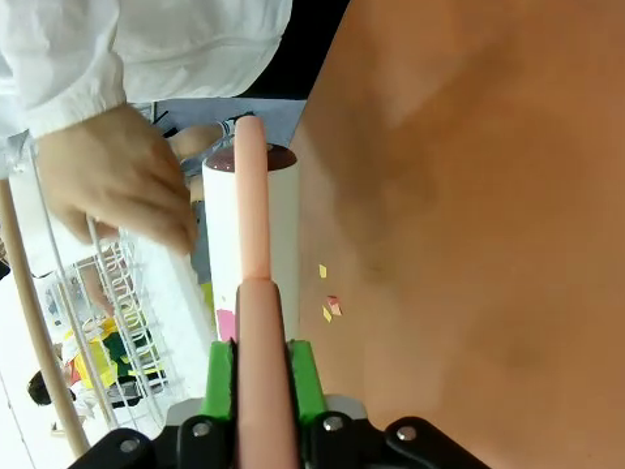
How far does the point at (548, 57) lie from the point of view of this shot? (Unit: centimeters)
30.5
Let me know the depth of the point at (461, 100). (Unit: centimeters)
39.4
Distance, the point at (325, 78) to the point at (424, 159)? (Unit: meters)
0.173
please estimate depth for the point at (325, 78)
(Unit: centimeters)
55.0
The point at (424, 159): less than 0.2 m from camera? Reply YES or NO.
NO
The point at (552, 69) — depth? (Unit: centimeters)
30.6
